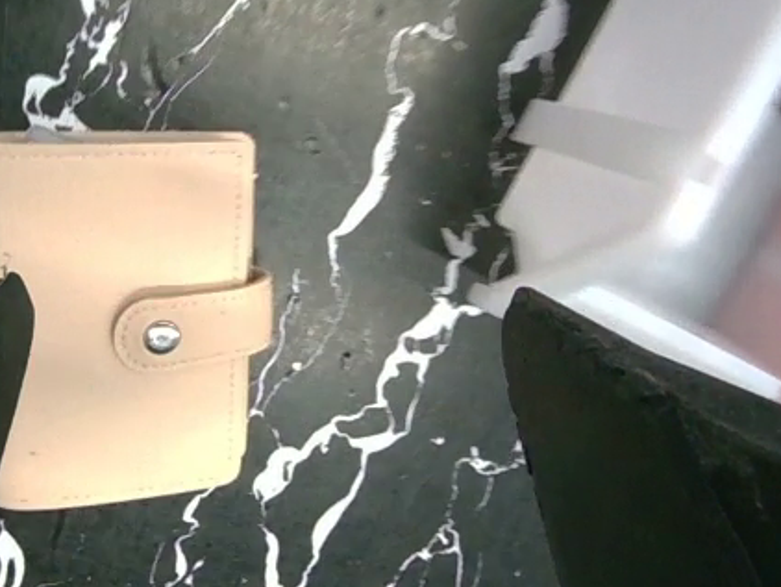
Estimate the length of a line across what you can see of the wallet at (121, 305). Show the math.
Physical size ≈ 10.5 cm
Endpoints: (110, 132), (135, 498)
Size in pixels = √((135 − 110)² + (498 − 132)²) = 367 px
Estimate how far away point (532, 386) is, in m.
0.130
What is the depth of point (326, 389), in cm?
25.9
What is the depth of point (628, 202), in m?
0.197
